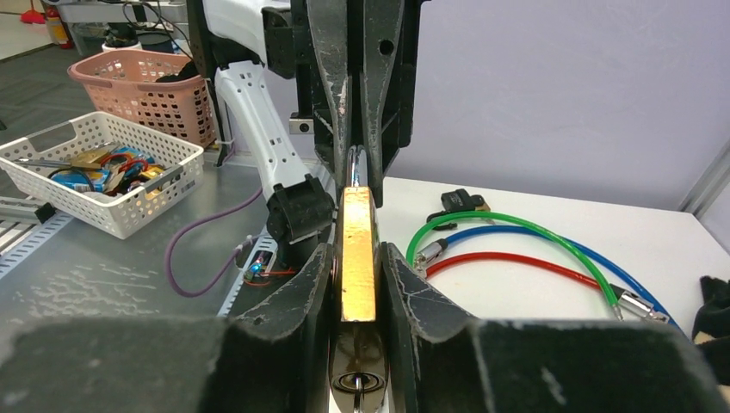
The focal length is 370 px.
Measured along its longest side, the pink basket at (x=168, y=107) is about 11.5 inches.
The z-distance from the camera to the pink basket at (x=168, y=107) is 30.1 inches.
